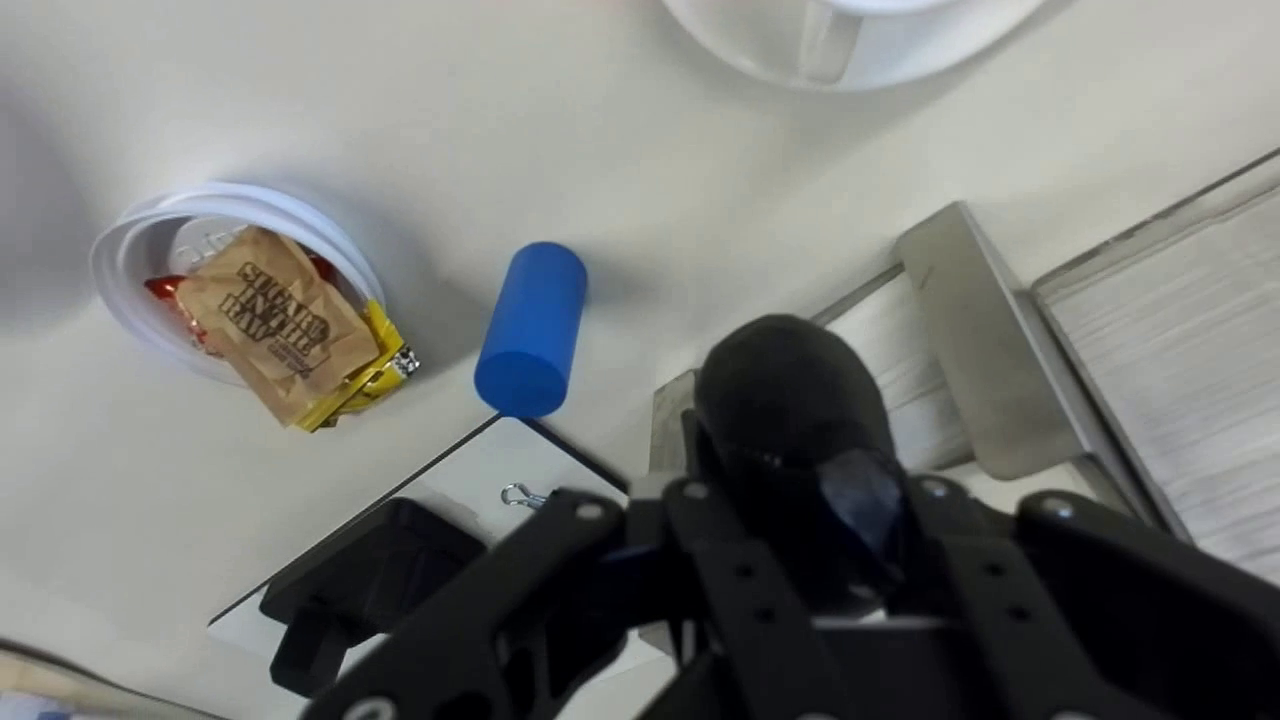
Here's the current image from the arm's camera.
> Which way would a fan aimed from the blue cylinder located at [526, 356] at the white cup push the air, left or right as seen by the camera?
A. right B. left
A.
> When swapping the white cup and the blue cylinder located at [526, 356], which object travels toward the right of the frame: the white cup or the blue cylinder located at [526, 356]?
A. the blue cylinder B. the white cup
A.
